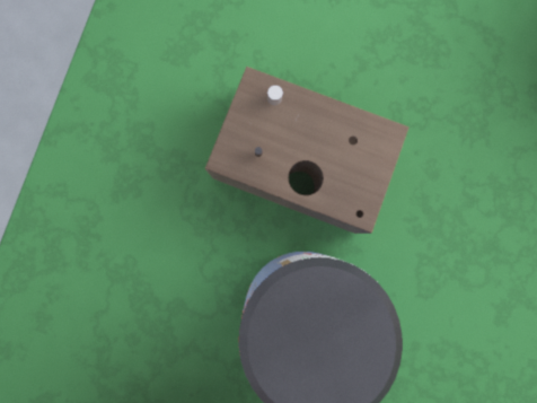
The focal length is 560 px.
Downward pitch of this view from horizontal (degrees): 86
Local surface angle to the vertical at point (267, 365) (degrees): 90
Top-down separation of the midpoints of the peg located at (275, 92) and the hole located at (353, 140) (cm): 5.1
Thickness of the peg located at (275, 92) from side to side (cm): 0.8
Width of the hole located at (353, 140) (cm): 0.5
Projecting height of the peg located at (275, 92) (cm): 1.4
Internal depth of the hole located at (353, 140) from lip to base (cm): 0.4
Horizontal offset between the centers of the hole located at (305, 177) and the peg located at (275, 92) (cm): 4.9
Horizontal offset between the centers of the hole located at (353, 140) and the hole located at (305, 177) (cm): 3.5
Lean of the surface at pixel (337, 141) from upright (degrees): 90
